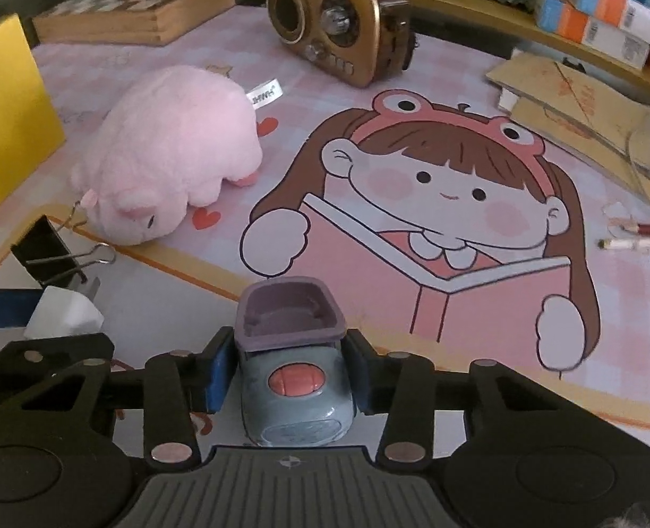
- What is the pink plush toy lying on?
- the printed desk mat
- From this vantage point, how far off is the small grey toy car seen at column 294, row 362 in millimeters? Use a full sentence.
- The depth of the small grey toy car seen at column 294, row 362 is 112 mm.
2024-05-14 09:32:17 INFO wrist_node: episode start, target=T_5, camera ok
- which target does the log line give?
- T_5
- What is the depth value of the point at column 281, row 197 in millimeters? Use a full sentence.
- The depth of the point at column 281, row 197 is 225 mm.
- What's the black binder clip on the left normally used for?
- It's used to hold sheets of paper together.
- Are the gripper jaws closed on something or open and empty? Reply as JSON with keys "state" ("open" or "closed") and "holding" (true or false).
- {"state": "closed", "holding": true}
